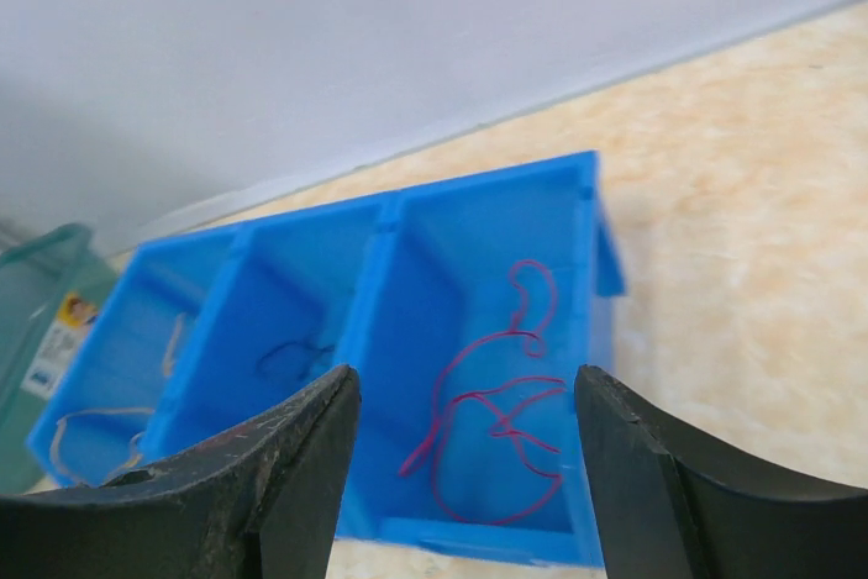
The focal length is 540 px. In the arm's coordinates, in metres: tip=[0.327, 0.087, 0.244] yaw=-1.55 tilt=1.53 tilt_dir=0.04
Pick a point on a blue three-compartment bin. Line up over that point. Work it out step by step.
Blue three-compartment bin: pixel (211, 330)
Going straight down, the gripper lands at: (629, 548)
Gap right in the picture ≈ -0.271 m
Gap up in the picture ≈ 0.158 m
Picture right, in the arm's axes = (cos(yaw), sin(yaw)) = (cos(-1.55), sin(-1.55)) = (0.021, -1.000)
Picture up, in the arm's axes = (-sin(yaw), cos(yaw)) = (1.000, 0.021)
Move = gap right × picture right + gap up × picture up = -0.271 × (0.021, -1.000) + 0.158 × (1.000, 0.021) = (0.152, 0.274) m
Target = tip + move = (0.327, 0.087) + (0.152, 0.274) = (0.479, 0.361) m
Distance to move = √(0.152² + 0.274²) = 0.313 m
Lined up to begin with (within 0.02 m)? 0.313 ≥ 0.02, so no
